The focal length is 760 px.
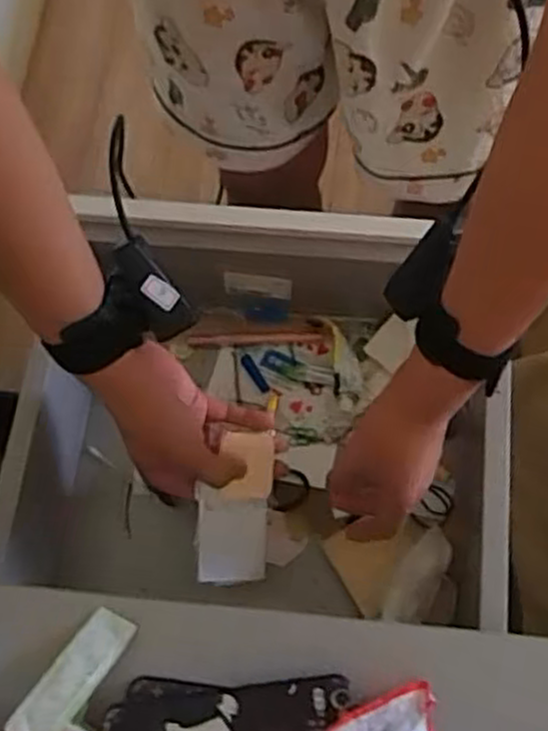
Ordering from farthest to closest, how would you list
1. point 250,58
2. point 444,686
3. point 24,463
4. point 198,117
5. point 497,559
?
point 198,117, point 250,58, point 24,463, point 497,559, point 444,686

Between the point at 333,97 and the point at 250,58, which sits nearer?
the point at 250,58

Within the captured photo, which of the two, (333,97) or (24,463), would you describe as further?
(333,97)

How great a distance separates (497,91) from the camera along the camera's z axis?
62.4 cm

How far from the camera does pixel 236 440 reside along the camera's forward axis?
58.3 centimetres

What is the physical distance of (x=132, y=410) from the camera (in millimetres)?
522

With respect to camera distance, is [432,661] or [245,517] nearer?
[432,661]

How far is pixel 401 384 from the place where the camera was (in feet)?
1.626

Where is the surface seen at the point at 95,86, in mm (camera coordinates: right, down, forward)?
(-358, -560, 1575)

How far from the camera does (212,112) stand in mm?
707

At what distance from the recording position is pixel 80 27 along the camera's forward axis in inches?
62.64

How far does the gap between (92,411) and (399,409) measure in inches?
12.40

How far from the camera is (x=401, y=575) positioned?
1.984 ft

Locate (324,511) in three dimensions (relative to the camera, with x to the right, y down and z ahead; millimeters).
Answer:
(44, 127, 657)

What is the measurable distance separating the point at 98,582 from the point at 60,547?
0.051 m

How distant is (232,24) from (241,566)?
422 millimetres

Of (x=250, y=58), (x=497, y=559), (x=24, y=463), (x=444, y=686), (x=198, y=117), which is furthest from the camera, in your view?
(x=198, y=117)

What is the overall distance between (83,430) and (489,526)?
0.366m

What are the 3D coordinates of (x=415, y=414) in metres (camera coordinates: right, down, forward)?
(0.092, 0.032, 0.490)

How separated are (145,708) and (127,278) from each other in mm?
273

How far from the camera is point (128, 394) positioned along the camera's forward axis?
520mm

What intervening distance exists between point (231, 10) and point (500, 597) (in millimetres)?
476

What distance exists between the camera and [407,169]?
71.5cm
